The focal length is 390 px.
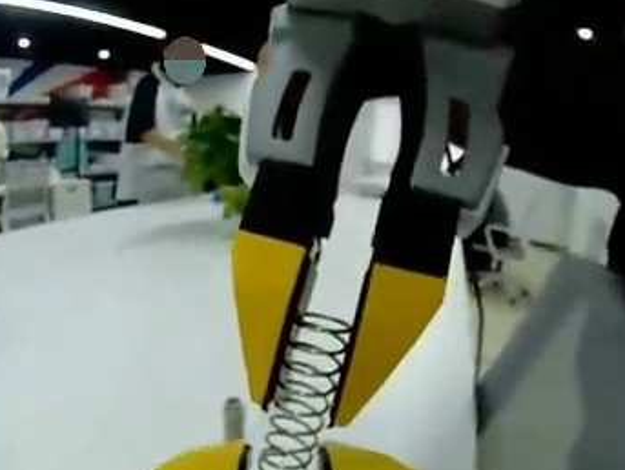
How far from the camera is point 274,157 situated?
112 millimetres

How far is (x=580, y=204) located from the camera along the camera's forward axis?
3.674 m

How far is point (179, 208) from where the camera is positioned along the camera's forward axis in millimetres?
1436

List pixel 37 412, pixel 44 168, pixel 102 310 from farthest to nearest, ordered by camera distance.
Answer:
pixel 44 168
pixel 102 310
pixel 37 412

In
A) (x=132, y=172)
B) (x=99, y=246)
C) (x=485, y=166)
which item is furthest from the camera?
(x=132, y=172)

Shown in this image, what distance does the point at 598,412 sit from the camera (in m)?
0.186

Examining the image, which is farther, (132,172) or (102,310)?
(132,172)

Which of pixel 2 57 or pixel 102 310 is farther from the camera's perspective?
pixel 2 57

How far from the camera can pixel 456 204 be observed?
0.339 ft

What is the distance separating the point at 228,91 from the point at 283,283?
18.683 feet

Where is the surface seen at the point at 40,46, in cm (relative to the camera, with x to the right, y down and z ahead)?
(-352.4, -259.4, 373.2)

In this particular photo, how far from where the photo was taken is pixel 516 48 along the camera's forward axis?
11.4 cm

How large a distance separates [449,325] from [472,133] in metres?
0.465

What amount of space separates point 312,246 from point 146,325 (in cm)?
41.7

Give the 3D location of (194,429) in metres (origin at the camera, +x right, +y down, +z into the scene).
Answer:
(-0.096, 0.158, 0.276)

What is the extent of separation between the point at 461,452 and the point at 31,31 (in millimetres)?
5711

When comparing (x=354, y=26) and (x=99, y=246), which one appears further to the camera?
(x=99, y=246)

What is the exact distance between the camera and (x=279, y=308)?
0.101 metres

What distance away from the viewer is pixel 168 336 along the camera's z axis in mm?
432

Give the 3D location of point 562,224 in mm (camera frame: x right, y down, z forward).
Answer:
(2907, -167, 3826)

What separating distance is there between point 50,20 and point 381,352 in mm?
5619

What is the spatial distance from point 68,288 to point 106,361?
0.264 meters

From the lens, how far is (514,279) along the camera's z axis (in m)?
3.394
